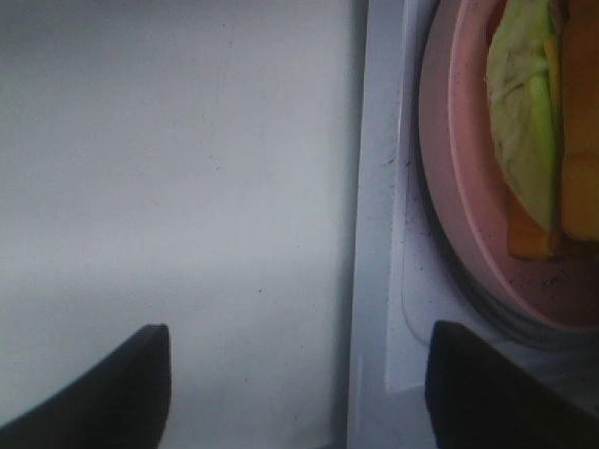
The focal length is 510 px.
the plate at pixel (454, 204) relative to the jaws, all three axes please
I need it in cm.

6.7 cm to the right, then 0.4 cm up, then 10.1 cm forward

Give the horizontal offset in the image from the fingertips to the sandwich at pixel (547, 112). I need it in cm.

12.1 cm to the right

Is the sandwich at pixel (547, 112) beyond where the jaws end up after a 7 cm advance along their pointing direction? Return a boolean.

True

From the end effector's own viewpoint, up or down to point at the sandwich at pixel (547, 112)?

Up

